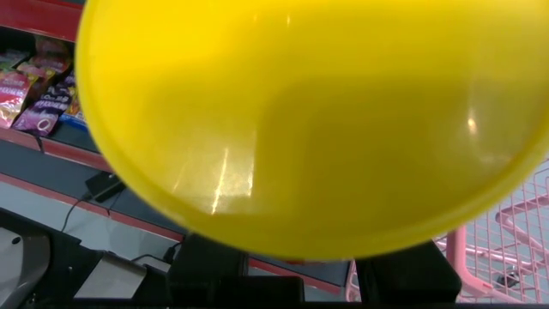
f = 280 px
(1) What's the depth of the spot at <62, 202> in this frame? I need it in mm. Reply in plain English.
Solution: The spot at <62, 202> sits 1121 mm from the camera.
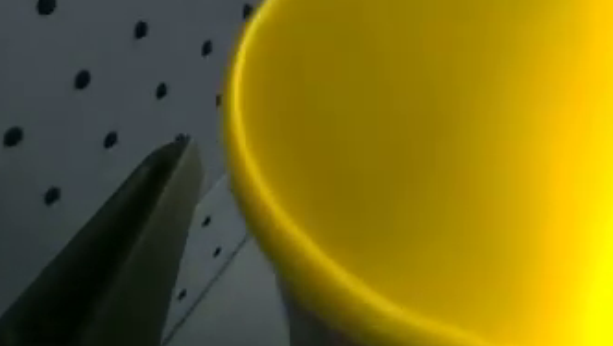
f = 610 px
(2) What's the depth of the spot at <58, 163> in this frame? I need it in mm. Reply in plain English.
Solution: The spot at <58, 163> sits 195 mm from the camera.
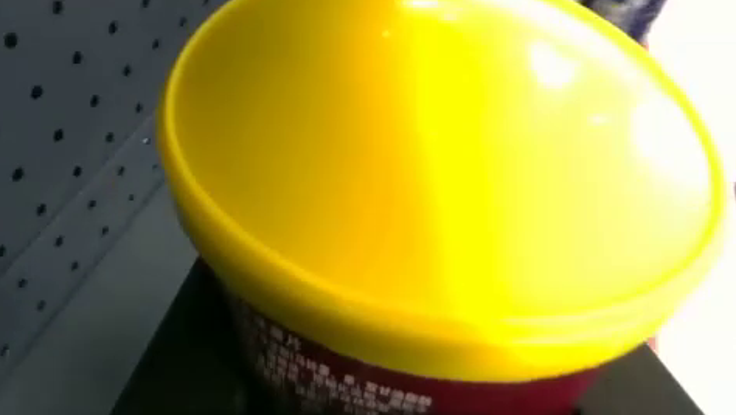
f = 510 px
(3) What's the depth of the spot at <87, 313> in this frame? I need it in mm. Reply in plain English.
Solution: The spot at <87, 313> sits 265 mm from the camera.
